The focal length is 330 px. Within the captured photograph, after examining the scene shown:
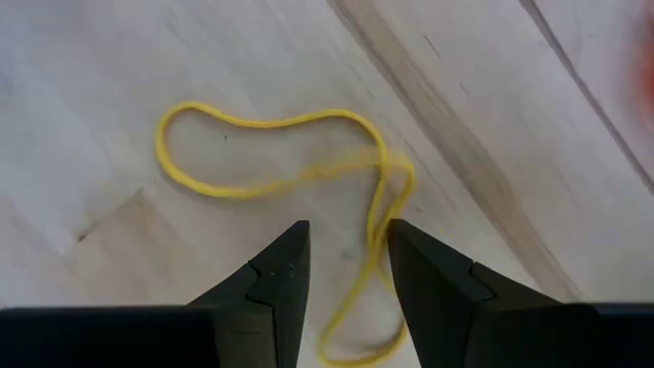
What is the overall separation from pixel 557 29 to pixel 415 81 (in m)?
0.047

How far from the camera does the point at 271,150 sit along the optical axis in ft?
0.366

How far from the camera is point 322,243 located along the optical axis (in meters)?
0.116

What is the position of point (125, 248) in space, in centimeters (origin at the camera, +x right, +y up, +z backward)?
(-7.4, -2.5, -12.3)

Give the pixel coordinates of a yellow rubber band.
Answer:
[296, 168]

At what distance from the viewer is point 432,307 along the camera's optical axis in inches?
2.99

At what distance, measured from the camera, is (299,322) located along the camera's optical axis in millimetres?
85

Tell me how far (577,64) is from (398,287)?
0.091m

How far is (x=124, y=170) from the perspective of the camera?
117 mm

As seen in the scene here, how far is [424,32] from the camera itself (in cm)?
10.7

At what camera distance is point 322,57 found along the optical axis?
105mm

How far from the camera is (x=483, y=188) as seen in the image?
4.39 inches

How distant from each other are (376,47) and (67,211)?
0.408 ft

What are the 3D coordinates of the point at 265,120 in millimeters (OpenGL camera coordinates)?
(-20, 20, -110)
